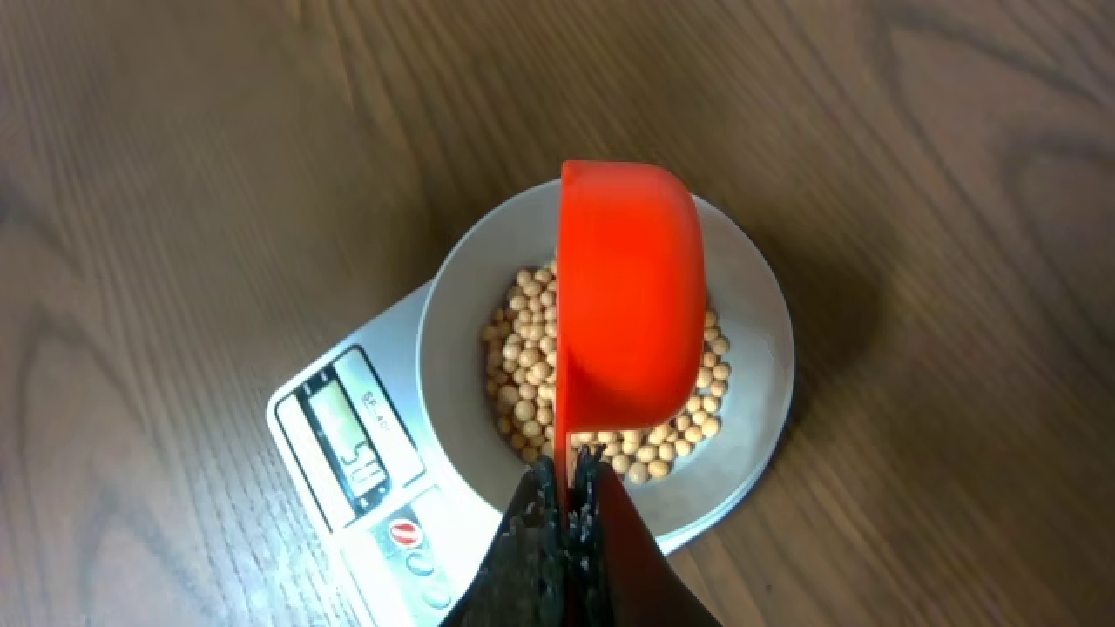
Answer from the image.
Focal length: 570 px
<question>Say the depth of the scale at pixel (405, 523).
a. 2 cm b. 5 cm c. 11 cm d. 24 cm</question>
<answer>d</answer>
<question>From this vantage point, how far off is the scoop?
a. 3 cm b. 5 cm c. 9 cm</question>
<answer>c</answer>
<question>Work out how far the bowl is from the camera's viewpoint.
a. 18 cm b. 8 cm c. 86 cm d. 39 cm</question>
<answer>a</answer>
<question>longest dimension the scoop
a. 5 cm b. 1 cm c. 2 cm d. 3 cm</question>
<answer>a</answer>
<question>Is the width of the scoop above 1 cm?
a. Yes b. No</question>
<answer>a</answer>
